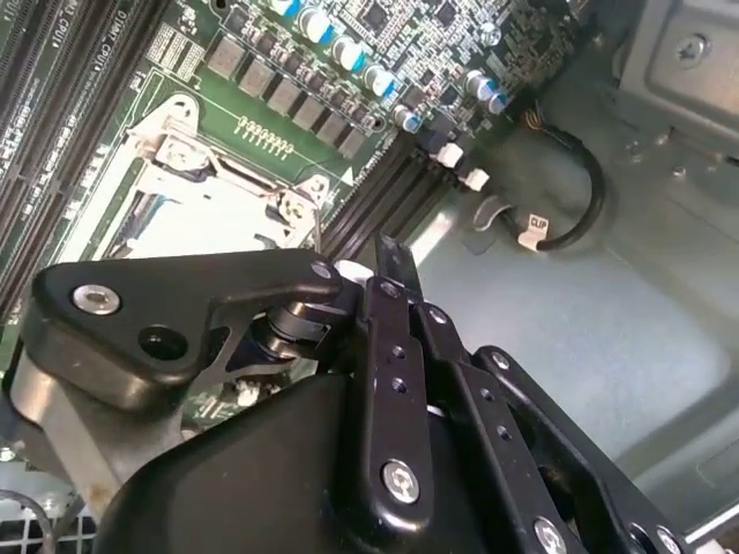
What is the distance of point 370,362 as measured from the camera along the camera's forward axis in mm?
86

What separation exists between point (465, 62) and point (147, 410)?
160 millimetres

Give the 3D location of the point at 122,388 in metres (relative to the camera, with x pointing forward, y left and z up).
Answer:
(0.063, 0.034, -0.016)

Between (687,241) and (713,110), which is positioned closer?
(713,110)

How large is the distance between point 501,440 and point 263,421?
0.041 meters

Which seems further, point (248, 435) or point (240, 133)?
point (240, 133)

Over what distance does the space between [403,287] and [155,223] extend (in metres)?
0.090

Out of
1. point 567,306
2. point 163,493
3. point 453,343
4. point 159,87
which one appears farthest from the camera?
point 567,306

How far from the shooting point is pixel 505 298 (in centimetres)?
18.6

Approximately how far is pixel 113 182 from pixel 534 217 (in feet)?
0.498

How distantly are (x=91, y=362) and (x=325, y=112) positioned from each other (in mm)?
118

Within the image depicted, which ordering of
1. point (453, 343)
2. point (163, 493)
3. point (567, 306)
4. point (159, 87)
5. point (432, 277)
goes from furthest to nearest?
1. point (432, 277)
2. point (567, 306)
3. point (159, 87)
4. point (453, 343)
5. point (163, 493)

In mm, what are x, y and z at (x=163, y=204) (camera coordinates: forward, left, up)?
(152, 69, 24)

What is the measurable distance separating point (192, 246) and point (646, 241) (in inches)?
6.23

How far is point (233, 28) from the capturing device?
0.435ft

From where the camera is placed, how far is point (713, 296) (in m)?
0.135

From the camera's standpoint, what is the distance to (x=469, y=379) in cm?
9.4

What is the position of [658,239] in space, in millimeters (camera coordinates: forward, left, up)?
(150, -96, 12)

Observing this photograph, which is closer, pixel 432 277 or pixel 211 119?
pixel 211 119

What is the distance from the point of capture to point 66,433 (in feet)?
0.211

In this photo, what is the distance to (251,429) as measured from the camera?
67 millimetres

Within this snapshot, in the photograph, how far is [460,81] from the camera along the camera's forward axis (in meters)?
0.174

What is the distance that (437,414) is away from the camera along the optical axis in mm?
92
